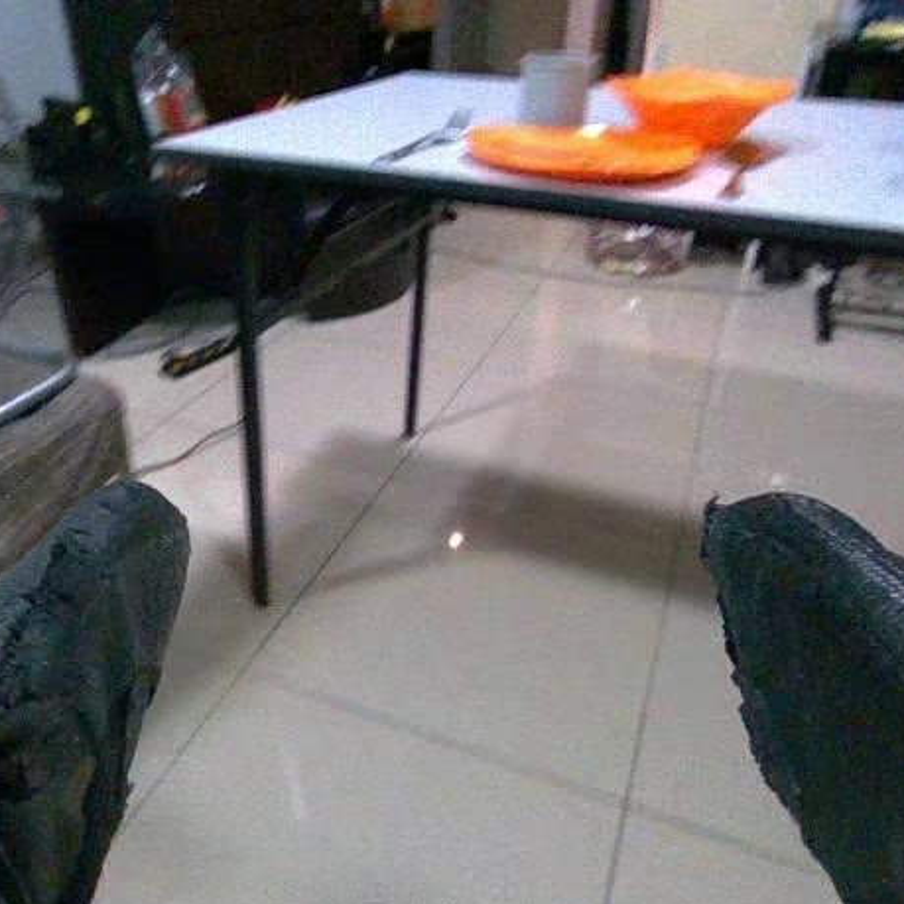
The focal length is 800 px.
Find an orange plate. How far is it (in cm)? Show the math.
Position in the image: (554, 152)
Opposite edges: (469, 150), (695, 159)
Apparent size = √((695 - 469)² + (159 - 150)²) = 226 px
True size ≈ 20.4 cm
Distance from the camera = focal length × true size / apparent size = 800 × 20.4 / 226 = 72.2 cm
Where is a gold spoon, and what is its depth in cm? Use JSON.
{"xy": [745, 152], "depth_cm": 80.1}
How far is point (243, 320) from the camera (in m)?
0.939
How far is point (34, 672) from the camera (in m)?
0.065
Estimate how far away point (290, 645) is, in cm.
111.3
